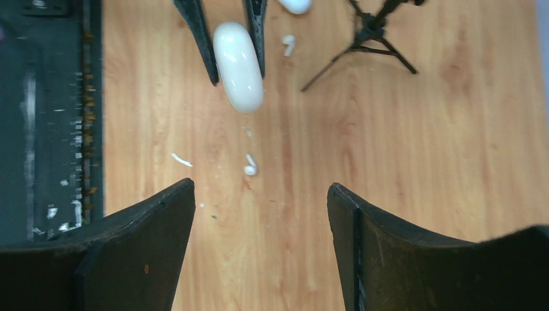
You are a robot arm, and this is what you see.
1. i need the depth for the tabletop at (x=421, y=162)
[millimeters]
Roughly 436 mm
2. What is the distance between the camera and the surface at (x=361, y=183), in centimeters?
Roughly 42.7 cm
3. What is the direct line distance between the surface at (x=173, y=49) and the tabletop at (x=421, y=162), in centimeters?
Roughly 42.1 cm
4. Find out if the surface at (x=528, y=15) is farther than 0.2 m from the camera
Yes
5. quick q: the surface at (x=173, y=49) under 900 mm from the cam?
Yes
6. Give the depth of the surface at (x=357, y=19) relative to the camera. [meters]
Roughly 0.438 m
